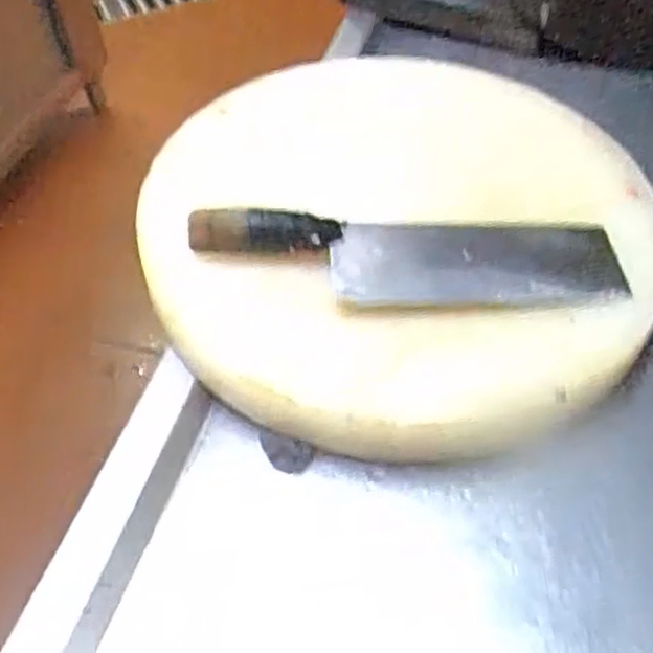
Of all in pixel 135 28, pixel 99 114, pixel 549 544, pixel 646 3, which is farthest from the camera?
pixel 135 28

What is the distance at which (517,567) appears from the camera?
458 mm

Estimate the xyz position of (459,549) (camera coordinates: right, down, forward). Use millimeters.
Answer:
(80, 133, 468)

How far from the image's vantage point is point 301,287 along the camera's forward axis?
0.54 meters

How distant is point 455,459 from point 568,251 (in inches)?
6.64

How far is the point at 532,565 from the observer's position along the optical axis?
0.46 m

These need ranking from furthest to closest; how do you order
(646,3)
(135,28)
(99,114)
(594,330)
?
1. (135,28)
2. (99,114)
3. (646,3)
4. (594,330)

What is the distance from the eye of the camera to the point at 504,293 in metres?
0.52

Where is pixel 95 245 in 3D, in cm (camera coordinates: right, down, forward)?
(-47.6, -16.8, 161.7)

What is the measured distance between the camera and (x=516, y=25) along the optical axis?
792mm

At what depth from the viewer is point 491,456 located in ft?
1.66

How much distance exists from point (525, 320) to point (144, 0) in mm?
2243

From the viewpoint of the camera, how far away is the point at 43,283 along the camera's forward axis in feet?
5.15

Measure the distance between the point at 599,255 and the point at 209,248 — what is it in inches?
10.76

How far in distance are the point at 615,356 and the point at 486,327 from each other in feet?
0.28

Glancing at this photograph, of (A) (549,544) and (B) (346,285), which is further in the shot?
(B) (346,285)

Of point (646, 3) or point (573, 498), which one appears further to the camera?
point (646, 3)

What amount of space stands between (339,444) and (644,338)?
0.21 metres

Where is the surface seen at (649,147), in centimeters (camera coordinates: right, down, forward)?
(32.8, -18.3, 79.2)

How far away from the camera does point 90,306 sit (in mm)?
1542

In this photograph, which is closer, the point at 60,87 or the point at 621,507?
the point at 621,507

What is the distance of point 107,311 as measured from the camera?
1.53m

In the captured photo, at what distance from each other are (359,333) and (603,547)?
0.20 metres
